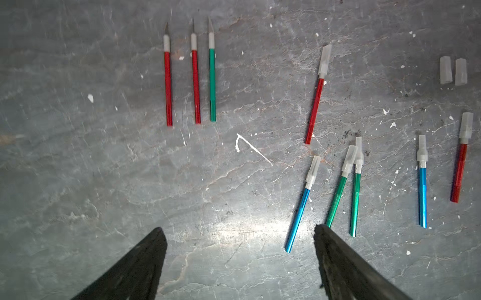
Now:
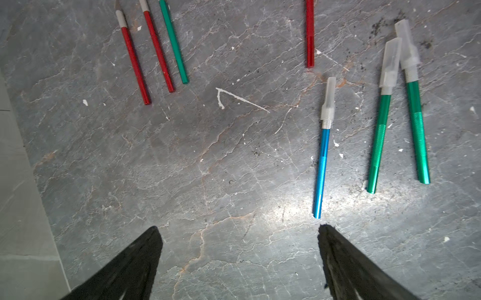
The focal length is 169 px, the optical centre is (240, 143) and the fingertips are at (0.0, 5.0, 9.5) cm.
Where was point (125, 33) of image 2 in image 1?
[167, 57]
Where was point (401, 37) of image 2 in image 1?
[358, 146]
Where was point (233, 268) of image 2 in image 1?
[209, 291]
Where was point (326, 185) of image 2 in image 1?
[298, 228]
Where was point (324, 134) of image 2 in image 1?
[305, 192]
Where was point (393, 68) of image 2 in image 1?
[351, 162]
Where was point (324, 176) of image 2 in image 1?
[299, 221]
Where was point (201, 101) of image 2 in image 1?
[221, 139]
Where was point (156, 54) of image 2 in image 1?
[193, 87]
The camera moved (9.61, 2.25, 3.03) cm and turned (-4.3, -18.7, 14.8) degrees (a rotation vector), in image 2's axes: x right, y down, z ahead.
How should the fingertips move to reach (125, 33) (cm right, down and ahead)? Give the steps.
Match in image 1: (167, 57)
Lens distortion: small
Corrected for the turn = (167, 57) rotated by (4.3, 18.7, -14.8) degrees = (205, 64)
Shift in x = 205 − 125 = 80 px
Pixels from centre = 205 − 240 = -35 px
Depth = (focal length × move right − pixels from centre × move ahead) ÷ shift = (169 × 9.61 − (-35) × 3.03) ÷ 80 = (1624.09 − (-106.05)) ÷ 80 = 1730.14 ÷ 80 = 21.6 cm
Right of the camera ≈ -14.7 cm
Down from the camera ≈ -13.2 cm
Offset = (right, down, depth) − fingertips = (-14.7, -13.2, 21.6) − (0.0, 5.0, 9.5) = (-14.7, -18.2, 12.1) cm
Would the fingertips close on that exact spot? no
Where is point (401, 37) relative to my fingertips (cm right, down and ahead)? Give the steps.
Match in image 1: (358, 146)
Lens distortion: small
Corrected for the turn = (358, 146) rotated by (4.3, 18.7, -14.8) degrees = (464, 81)
Shift in x = 464 − 401 = 63 px
Pixels from centre = 464 − 240 = 224 px
Depth = (focal length × move right − pixels from centre × move ahead) ÷ shift = (169 × 9.61 − 224 × 3.03) ÷ 63 = (1624.09 − 678.72) ÷ 63 = 945.37 ÷ 63 = 15.0 cm
Right of the camera ≈ 14.4 cm
Down from the camera ≈ -8.9 cm
Offset = (right, down, depth) − fingertips = (14.4, -8.9, 15.0) − (0.0, 5.0, 9.5) = (14.4, -13.9, 5.5) cm
Would the fingertips close on that exact spot? no
